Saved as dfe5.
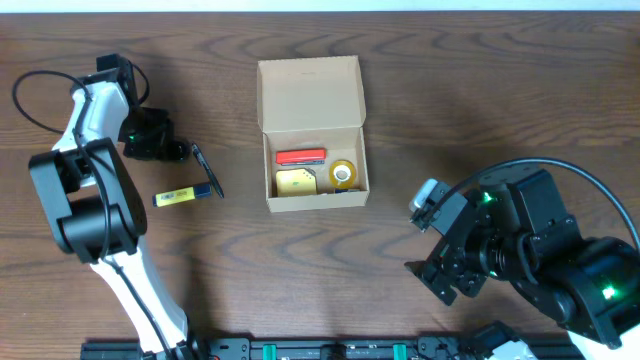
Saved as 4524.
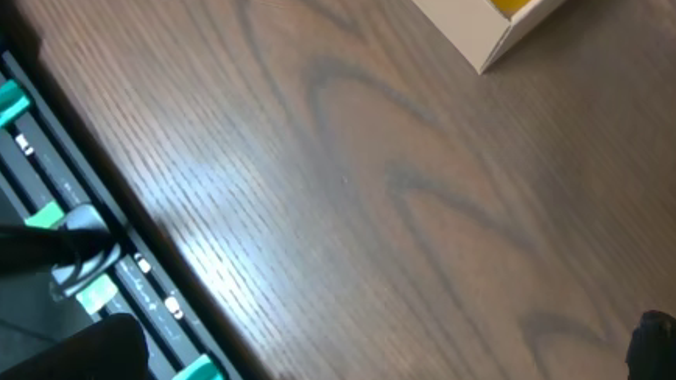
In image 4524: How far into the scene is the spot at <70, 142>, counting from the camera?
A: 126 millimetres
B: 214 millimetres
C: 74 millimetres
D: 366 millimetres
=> D
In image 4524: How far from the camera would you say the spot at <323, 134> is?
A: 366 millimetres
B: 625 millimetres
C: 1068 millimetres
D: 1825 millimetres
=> A
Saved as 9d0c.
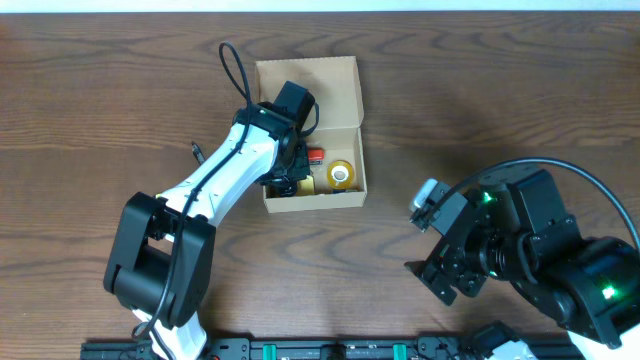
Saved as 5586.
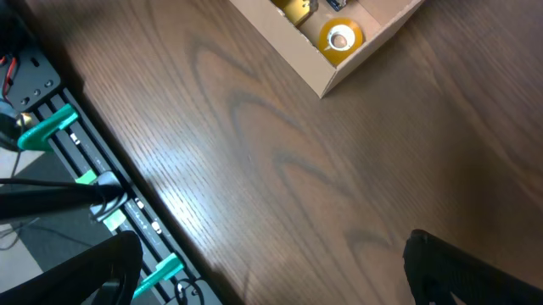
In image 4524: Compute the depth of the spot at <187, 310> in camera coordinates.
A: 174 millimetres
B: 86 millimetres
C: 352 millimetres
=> C
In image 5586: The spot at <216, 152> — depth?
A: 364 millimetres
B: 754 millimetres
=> A
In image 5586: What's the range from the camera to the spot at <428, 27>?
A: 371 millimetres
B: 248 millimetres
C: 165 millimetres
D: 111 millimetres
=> A
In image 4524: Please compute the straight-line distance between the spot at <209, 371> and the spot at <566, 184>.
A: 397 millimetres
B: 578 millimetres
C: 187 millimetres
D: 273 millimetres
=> D
